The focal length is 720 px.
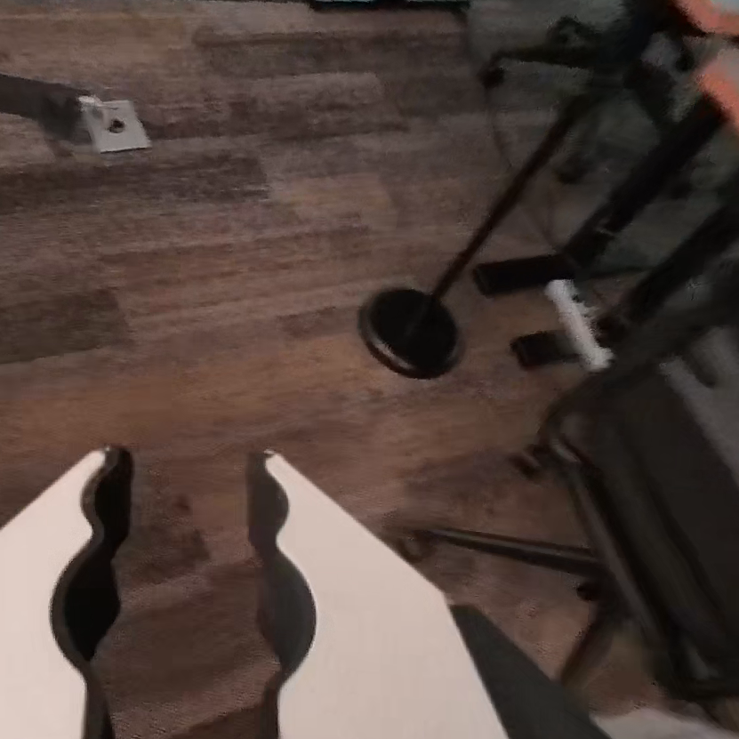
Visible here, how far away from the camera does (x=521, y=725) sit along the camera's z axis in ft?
0.26

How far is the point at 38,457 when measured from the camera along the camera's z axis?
1201 millimetres

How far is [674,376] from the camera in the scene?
1127 millimetres

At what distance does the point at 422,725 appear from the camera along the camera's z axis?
75 millimetres

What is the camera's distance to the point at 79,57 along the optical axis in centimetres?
187.8

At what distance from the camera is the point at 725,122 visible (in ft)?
6.04

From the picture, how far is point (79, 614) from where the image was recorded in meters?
0.09

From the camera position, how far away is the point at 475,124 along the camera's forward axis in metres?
2.41
